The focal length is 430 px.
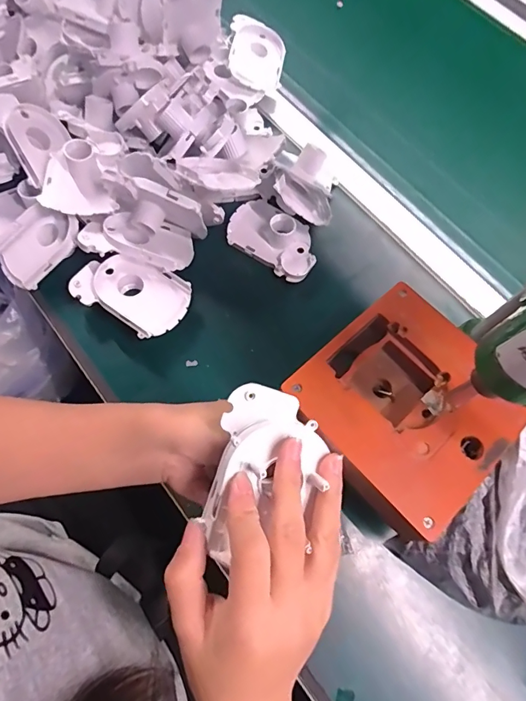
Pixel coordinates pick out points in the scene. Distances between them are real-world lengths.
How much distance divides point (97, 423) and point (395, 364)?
24.6cm

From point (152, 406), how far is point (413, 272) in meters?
0.331

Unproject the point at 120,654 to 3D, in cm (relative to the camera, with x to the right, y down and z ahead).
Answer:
(-9.7, 20.7, 29.1)

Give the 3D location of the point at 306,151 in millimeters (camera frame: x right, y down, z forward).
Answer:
(46, -210, 449)

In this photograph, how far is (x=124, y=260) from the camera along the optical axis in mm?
405

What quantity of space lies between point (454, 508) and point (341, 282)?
0.242 m

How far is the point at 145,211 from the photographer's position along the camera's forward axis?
40.5 centimetres

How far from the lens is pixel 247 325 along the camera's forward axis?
16.47 inches

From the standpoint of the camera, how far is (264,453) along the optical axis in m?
0.235

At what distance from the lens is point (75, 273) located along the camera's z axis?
1.303 feet

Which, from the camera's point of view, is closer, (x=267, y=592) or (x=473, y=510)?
(x=267, y=592)

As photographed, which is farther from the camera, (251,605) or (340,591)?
(340,591)

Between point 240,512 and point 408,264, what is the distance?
36.1 cm

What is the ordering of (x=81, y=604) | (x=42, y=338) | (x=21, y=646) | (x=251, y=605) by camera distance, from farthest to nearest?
1. (x=42, y=338)
2. (x=81, y=604)
3. (x=21, y=646)
4. (x=251, y=605)

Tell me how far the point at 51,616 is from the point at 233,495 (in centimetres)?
14.9

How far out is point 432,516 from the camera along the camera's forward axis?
30.0 cm

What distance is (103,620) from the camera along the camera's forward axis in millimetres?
305

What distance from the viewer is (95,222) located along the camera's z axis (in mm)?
405

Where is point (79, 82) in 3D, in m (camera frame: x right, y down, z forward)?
(-0.190, -0.277, 0.441)

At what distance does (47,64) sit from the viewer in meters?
0.488

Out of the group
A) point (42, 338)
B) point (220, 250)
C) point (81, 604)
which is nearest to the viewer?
point (81, 604)

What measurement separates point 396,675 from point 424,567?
3.10 inches

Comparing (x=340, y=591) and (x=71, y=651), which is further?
(x=340, y=591)
